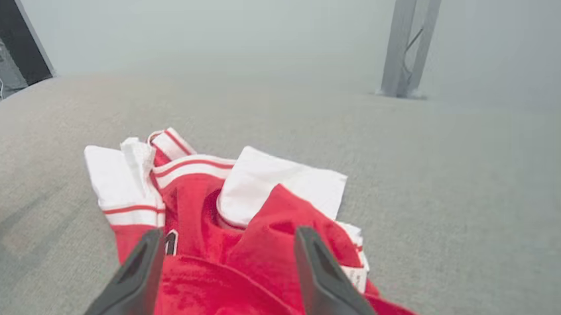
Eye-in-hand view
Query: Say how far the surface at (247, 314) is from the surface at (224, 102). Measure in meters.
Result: 0.304m.
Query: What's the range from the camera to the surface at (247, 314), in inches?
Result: 6.3in.
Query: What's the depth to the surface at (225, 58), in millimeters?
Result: 768mm.
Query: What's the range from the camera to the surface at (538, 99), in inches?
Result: 25.3in.
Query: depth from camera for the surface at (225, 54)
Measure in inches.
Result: 30.1in.
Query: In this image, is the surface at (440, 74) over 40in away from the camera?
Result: No.
